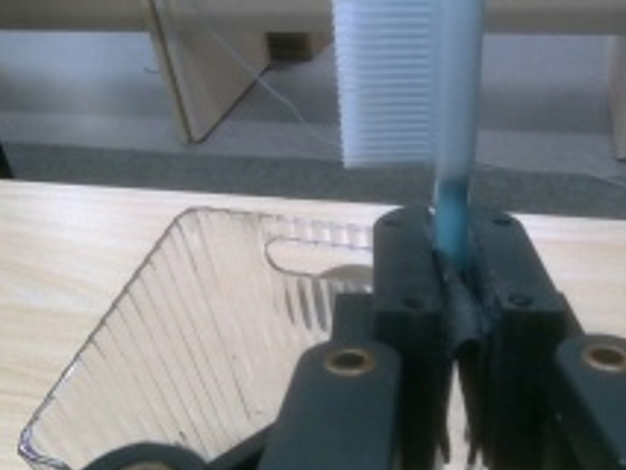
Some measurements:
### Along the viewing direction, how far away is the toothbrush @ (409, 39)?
Around 3.3 in

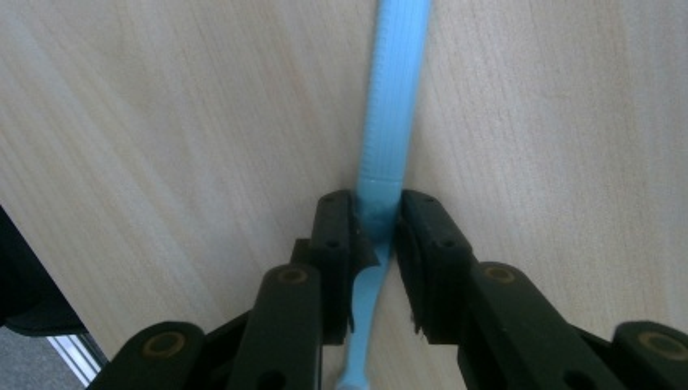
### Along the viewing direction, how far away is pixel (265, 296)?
Around 2.4 in

